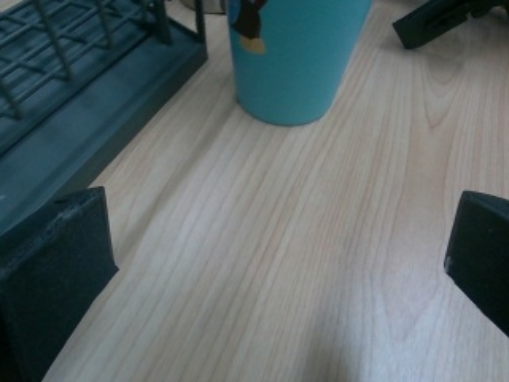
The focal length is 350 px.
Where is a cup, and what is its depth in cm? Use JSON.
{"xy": [295, 54], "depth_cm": 16.0}
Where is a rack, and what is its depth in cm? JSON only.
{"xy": [29, 120], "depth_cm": 16.0}
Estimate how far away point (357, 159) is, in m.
0.183
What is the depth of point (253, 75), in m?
0.177
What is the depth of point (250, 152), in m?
0.186
